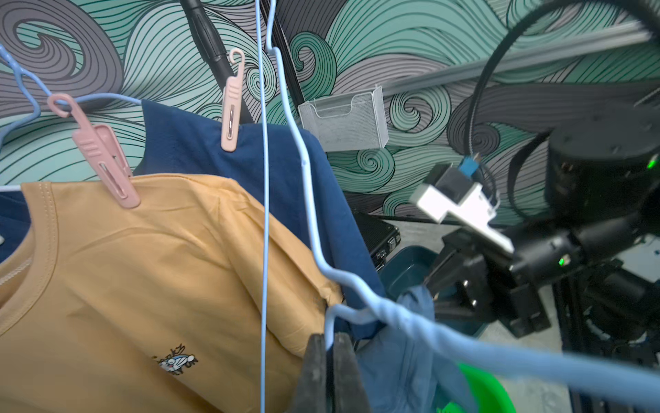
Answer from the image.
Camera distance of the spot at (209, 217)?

Roughly 0.20 metres

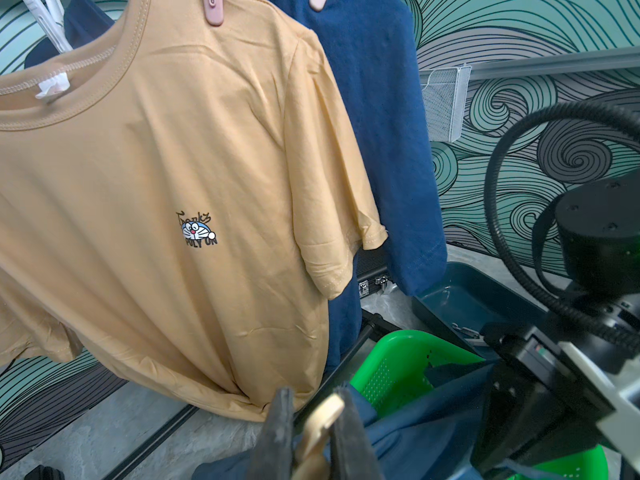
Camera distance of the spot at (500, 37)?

Roughly 0.63 metres

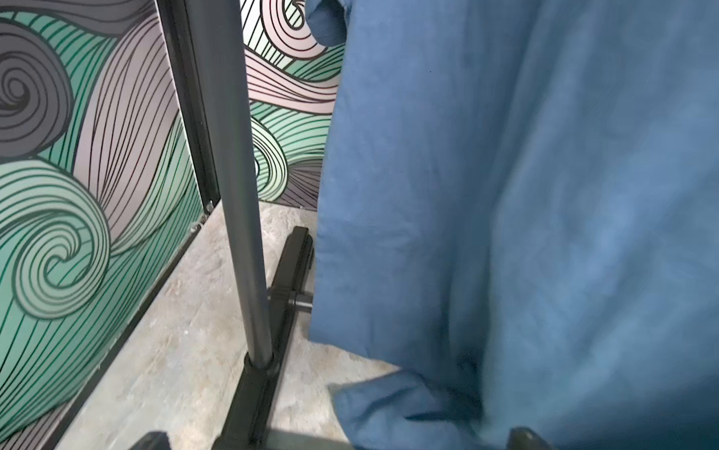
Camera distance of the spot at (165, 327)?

Roughly 0.37 metres

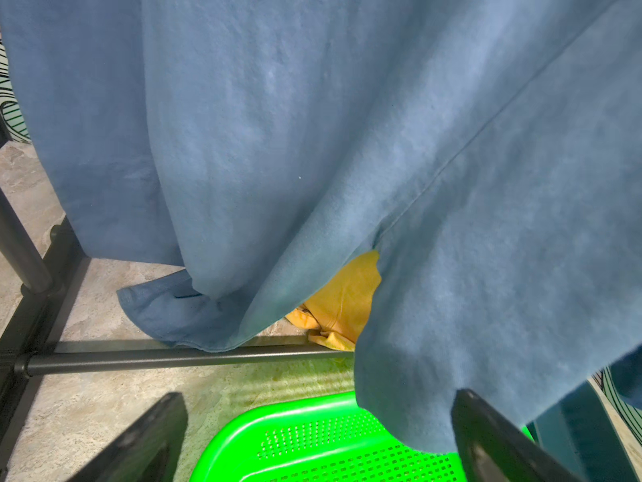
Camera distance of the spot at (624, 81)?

Roughly 0.07 metres

